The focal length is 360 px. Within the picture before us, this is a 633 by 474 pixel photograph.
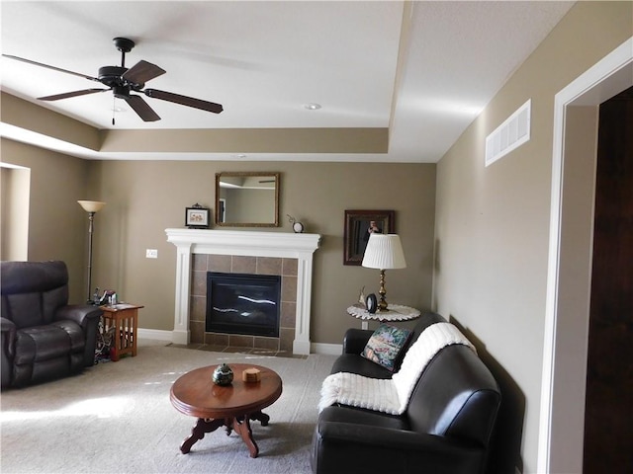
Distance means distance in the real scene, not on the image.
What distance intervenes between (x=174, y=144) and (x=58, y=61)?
65.9 inches

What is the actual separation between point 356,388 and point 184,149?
3288 millimetres

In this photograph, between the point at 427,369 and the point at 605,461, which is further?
the point at 427,369

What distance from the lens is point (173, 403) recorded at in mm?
2248

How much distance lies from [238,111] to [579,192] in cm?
298

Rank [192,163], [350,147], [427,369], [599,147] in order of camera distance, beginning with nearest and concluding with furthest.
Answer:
[599,147]
[427,369]
[350,147]
[192,163]

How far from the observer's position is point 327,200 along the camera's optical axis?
444 cm

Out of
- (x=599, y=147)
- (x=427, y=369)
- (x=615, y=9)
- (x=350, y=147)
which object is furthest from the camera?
(x=350, y=147)

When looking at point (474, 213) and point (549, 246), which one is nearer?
point (549, 246)

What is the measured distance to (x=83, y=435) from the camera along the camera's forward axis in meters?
2.50

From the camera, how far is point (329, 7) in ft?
6.01

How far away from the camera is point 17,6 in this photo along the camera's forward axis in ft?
6.31

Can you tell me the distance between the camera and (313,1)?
179cm

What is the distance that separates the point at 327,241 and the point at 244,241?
104 cm

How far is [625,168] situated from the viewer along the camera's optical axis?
1.37 meters

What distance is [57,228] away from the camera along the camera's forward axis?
452cm

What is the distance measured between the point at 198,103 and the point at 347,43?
1035 mm

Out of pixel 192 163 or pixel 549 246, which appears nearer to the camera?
pixel 549 246

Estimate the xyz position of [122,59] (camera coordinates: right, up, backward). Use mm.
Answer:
(-1250, 1142, -2307)

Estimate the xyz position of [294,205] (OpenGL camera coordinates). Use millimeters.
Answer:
(-279, 391, -4496)

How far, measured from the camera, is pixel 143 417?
2766 mm

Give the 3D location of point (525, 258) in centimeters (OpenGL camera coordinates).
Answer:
(95, -10, -164)

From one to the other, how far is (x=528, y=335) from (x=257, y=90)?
2575 millimetres
